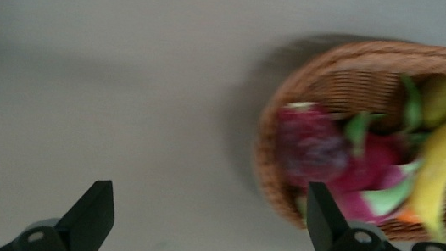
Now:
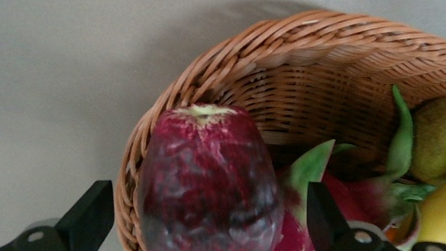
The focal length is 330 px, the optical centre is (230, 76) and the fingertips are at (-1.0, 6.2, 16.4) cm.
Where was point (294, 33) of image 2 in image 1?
[335, 56]
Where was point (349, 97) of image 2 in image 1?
[376, 84]
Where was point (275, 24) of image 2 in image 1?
[323, 54]
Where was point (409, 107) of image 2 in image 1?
[414, 84]
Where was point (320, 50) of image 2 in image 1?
[351, 62]
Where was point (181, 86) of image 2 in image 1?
[280, 94]
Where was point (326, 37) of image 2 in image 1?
[354, 56]
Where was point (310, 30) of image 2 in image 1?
[344, 54]
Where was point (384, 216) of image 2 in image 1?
[405, 153]
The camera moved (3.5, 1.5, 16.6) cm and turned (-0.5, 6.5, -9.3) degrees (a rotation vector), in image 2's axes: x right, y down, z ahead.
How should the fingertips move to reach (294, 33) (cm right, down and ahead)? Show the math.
Same point in image 1: (335, 56)
Lens distortion: small
Corrected for the turn = (335, 56) rotated by (0.5, -6.5, 9.3) degrees = (297, 68)
Shift in y = 68 - 33 = 35 px
Pixels from centre = 68 - 76 = -8 px
Depth = (focal length * move down - pixels from centre * move ahead) / shift = (330 * 1.5 - (-8) * 16.6) / 35 = (495 - (-132.8)) / 35 = 627.8 / 35 = 17.9 cm
Right of the camera = (x - centre x) * depth / focal length = (294 - 230) * 17.9 / 330 = 3.5 cm
Down from the camera = (y - centre y) * depth / focal length = (33 - 76) * 17.9 / 330 = -2.3 cm
Offset = (right, down, depth) - fingertips = (3.5, -2.3, 17.9) - (-1.0, 6.2, 16.4) = (4.5, -8.5, 1.5) cm
Between the fingers? no
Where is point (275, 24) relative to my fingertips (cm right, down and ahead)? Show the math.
Same point in image 1: (323, 54)
Lens distortion: small
Corrected for the turn = (323, 54) rotated by (0.5, -6.5, 9.3) degrees = (286, 64)
Shift in y = 64 - 24 = 40 px
Pixels from centre = 64 - 76 = -12 px
Depth = (focal length * move down - pixels from centre * move ahead) / shift = (330 * 1.5 - (-12) * 16.6) / 40 = (495 - (-199.2)) / 40 = 694.2 / 40 = 17.4 cm
Right of the camera = (x - centre x) * depth / focal length = (275 - 230) * 17.4 / 330 = 2.4 cm
Down from the camera = (y - centre y) * depth / focal length = (24 - 76) * 17.4 / 330 = -2.7 cm
Offset = (right, down, depth) - fingertips = (2.4, -2.7, 17.4) - (-1.0, 6.2, 16.4) = (3.4, -8.9, 1.0) cm
Between the fingers? no
